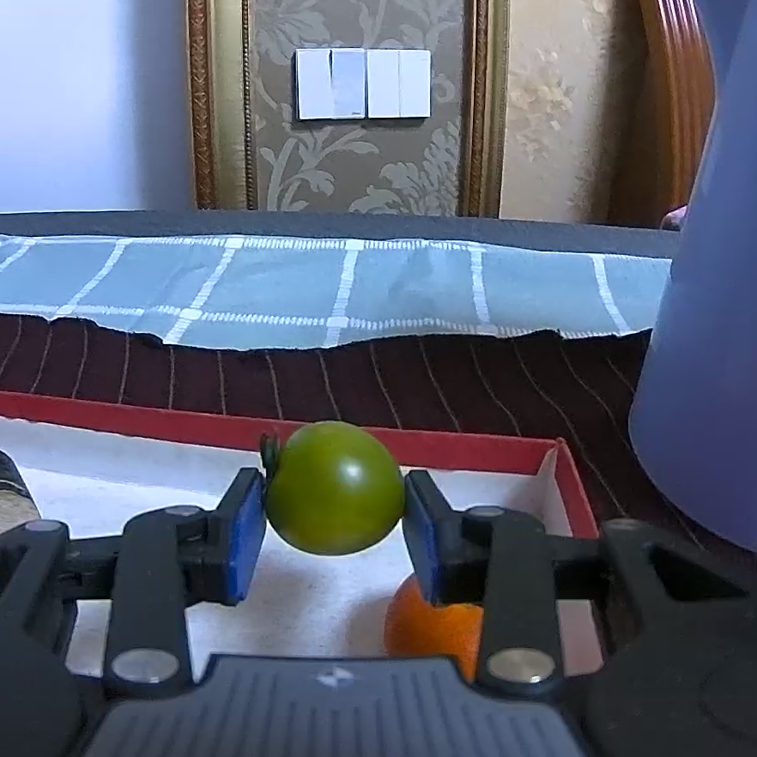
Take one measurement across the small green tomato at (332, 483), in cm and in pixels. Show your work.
True span ≈ 2.9 cm
Edge pixels: (327, 421), (339, 555)
Span in pixels = √((339 − 327)² + (555 − 421)²) = 135 px
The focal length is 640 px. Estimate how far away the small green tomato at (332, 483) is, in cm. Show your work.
Distance from the camera = focal length × true span / span in pixels = 640 × 2.9 / 135 = 13.7 cm
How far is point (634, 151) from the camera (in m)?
0.890
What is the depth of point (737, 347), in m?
0.204
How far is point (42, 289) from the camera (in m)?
0.428
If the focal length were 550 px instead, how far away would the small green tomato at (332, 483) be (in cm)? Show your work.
Distance from the camera = focal length × true span / span in pixels = 550 × 2.9 / 135 = 11.8 cm
